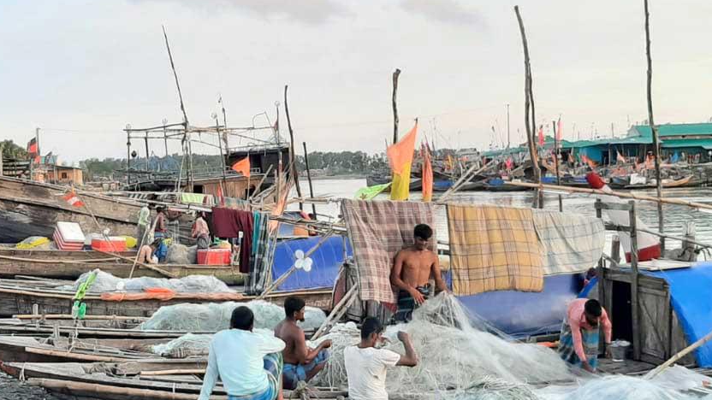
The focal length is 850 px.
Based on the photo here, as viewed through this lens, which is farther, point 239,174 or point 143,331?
point 239,174

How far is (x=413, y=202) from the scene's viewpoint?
28.5 feet

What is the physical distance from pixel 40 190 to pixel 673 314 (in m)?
15.8

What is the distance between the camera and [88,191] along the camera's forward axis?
18.5 m

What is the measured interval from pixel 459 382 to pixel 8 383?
595cm

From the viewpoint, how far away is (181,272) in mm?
15725

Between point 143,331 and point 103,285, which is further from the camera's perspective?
point 103,285

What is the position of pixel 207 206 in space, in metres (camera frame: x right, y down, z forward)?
(-2.74, 0.12, 15.36)

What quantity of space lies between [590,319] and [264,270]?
5735 mm

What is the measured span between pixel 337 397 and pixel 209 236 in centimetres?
1064

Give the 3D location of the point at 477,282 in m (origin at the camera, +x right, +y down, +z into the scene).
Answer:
(1.24, 0.86, 8.92)

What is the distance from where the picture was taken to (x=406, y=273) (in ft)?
28.2

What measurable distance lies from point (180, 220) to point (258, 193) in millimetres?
4347

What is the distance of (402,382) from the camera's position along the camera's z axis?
7498 millimetres

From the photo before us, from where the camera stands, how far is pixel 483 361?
776 cm

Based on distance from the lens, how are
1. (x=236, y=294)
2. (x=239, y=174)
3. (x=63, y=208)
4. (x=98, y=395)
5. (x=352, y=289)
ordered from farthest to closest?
(x=239, y=174), (x=63, y=208), (x=236, y=294), (x=352, y=289), (x=98, y=395)

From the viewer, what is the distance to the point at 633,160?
219 ft

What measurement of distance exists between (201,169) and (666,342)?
24.2 m

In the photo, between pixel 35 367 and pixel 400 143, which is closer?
pixel 35 367

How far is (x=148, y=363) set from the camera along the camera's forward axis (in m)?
8.46

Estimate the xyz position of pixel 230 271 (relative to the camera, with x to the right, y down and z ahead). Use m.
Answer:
(-2.44, 1.39, 16.24)

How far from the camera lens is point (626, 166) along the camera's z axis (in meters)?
63.8

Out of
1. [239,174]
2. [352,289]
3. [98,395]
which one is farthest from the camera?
[239,174]
